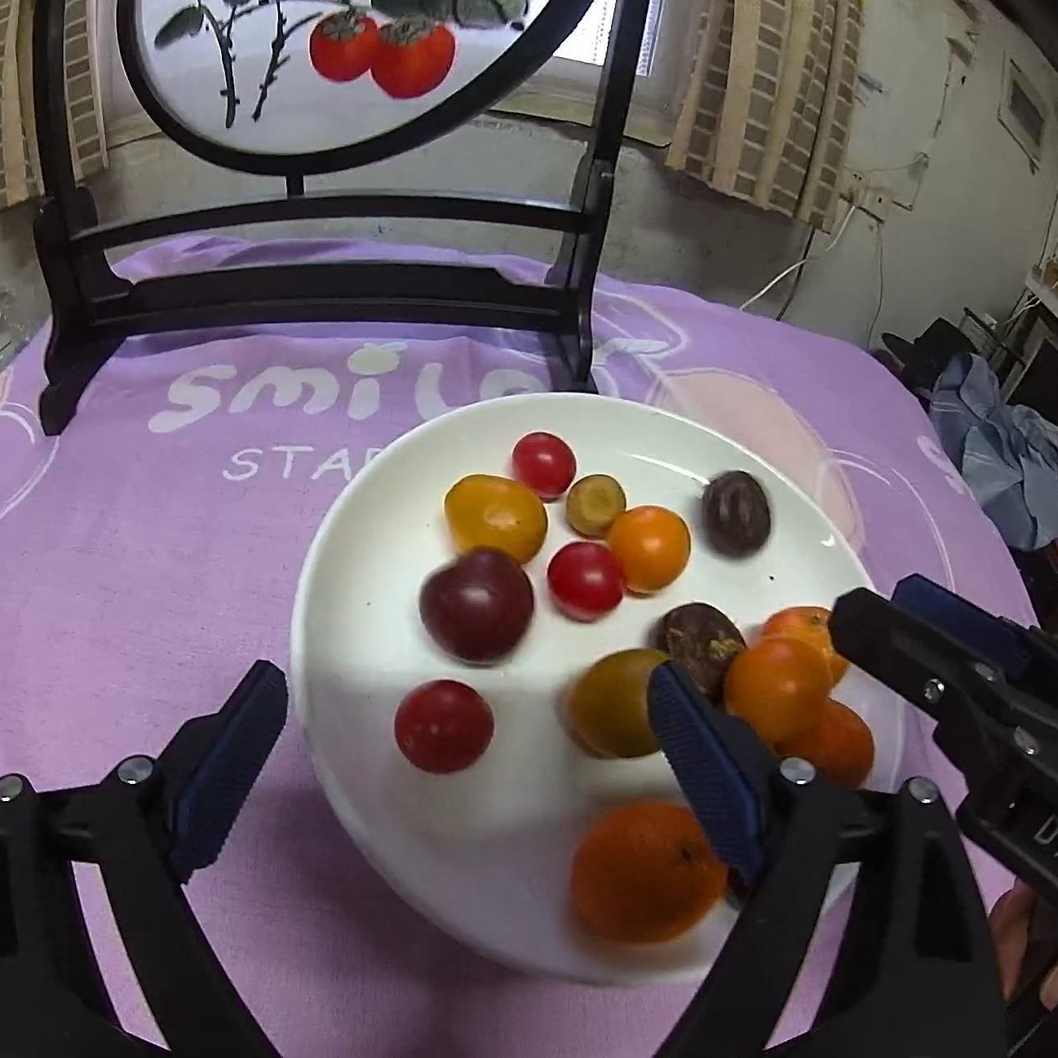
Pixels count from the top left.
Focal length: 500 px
### If the smooth orange fruit at [779, 680] tows the dark red fruit at [475, 607] behind it, which way is the pair heading in the image, right or left?
Right

### Of the smooth orange fruit at [779, 680] and the dark red fruit at [475, 607], how many sit further right in the photo than the dark red fruit at [475, 607]: none or one?
One

